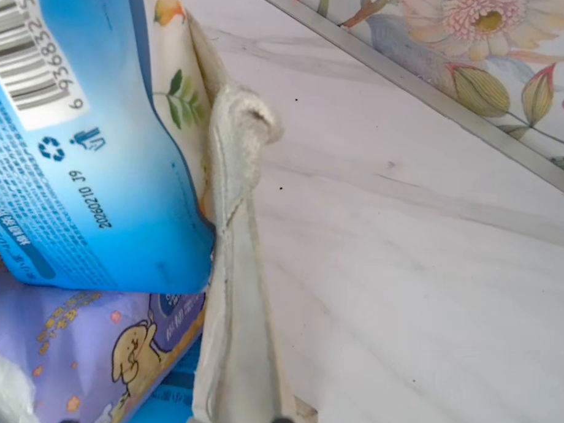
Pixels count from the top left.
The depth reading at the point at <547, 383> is 16.2 inches.
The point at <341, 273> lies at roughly 16.2 inches from the camera.
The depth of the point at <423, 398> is 15.4 inches.
